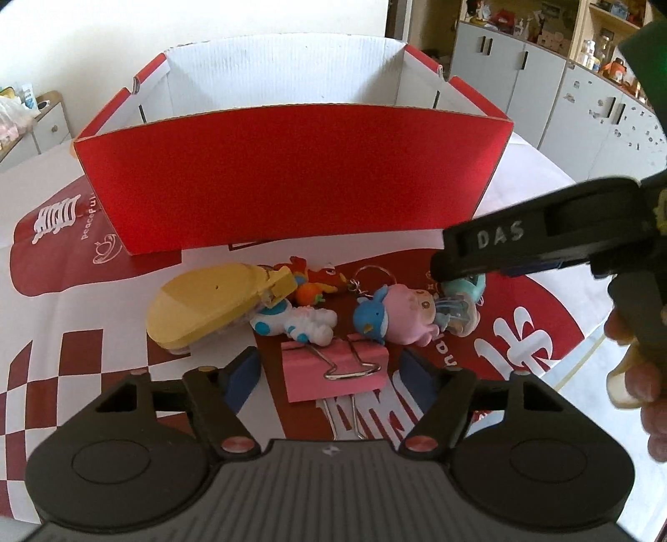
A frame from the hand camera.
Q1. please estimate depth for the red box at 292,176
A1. 6.9 inches

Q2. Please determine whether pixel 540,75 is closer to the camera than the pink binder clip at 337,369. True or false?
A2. false

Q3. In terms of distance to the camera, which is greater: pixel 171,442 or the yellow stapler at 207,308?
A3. the yellow stapler at 207,308

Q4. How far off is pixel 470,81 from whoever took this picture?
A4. 74.1 inches

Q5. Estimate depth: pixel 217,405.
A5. 3.0 inches

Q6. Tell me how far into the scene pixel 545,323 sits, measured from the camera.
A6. 7.2 inches

